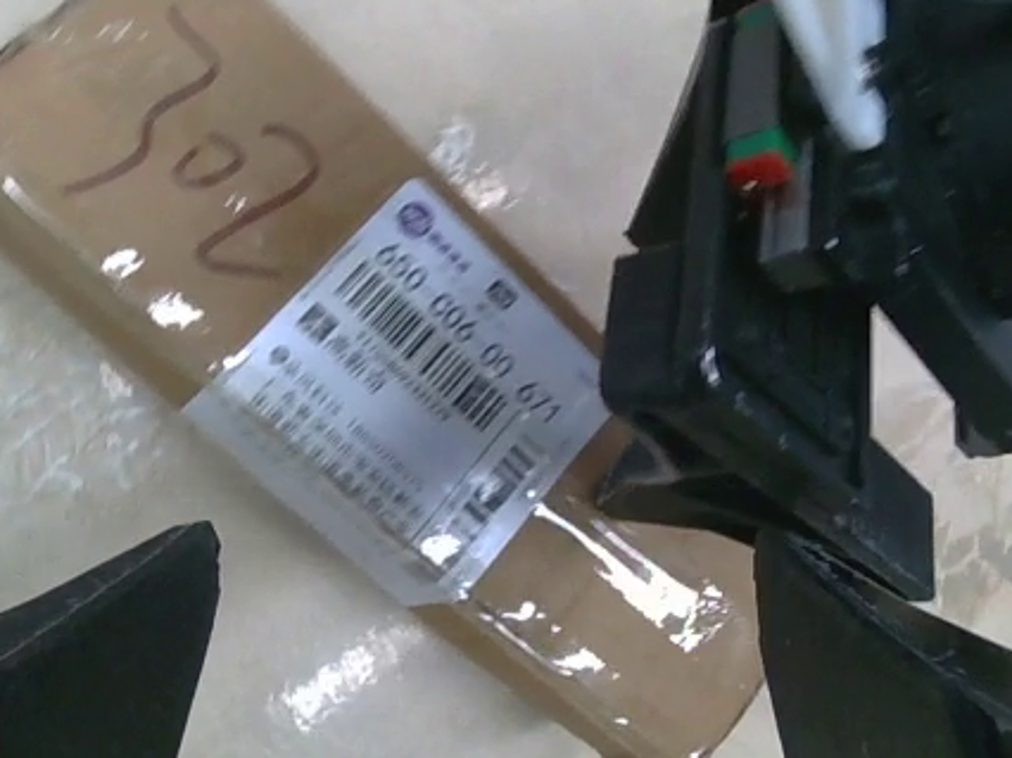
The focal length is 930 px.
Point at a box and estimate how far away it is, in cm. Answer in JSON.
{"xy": [162, 150], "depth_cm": 19.6}
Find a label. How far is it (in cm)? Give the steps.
Position in the image: (414, 400)
Endpoints: (300, 292), (531, 511)
Size in pixels = sqrt((531 - 300)^2 + (511 - 292)^2) = 318 px
Physical size: about 7.4 cm
Distance from the camera = focal length * physical size / size in pixels = 930 * 7.4 / 318 = 21.6 cm
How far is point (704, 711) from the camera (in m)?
0.24
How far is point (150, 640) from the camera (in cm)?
12.0
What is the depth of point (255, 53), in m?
0.20
